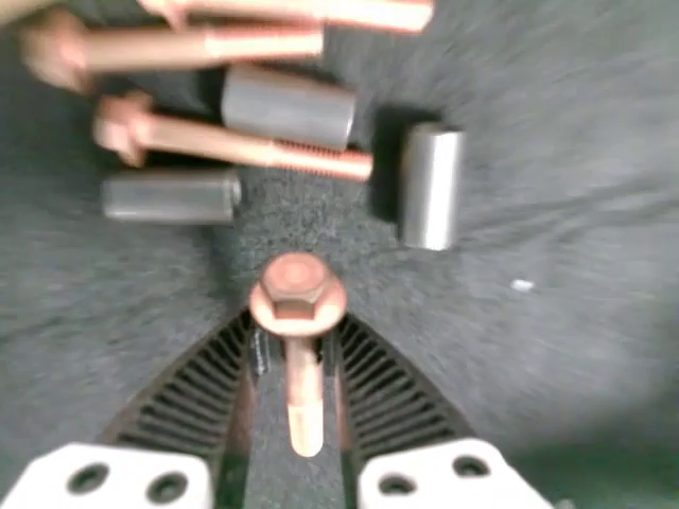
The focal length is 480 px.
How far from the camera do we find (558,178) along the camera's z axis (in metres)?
0.14

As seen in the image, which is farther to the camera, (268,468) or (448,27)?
(268,468)

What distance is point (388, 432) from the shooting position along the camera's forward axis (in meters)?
0.09

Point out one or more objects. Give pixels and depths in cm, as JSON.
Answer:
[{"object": "copper bolt", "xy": [300, 302], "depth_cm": 10.6}]

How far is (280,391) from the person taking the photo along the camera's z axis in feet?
0.60

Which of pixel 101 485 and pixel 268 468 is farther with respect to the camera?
pixel 268 468

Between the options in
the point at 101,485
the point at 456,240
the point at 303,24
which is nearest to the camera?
the point at 101,485

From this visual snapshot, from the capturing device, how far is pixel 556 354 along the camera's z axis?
17.2cm

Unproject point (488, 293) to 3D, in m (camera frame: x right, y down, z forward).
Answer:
(0.050, 0.013, 0.161)

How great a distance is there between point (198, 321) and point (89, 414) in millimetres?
64

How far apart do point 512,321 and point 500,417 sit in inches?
1.76

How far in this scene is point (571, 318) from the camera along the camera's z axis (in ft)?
0.54

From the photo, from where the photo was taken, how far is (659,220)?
0.480 ft

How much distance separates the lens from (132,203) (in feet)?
0.43

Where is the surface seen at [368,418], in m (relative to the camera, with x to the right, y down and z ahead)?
(0.006, 0.030, 0.089)

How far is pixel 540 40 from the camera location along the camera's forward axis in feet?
0.39

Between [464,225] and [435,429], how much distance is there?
7.9 centimetres

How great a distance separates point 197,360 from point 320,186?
0.07 meters
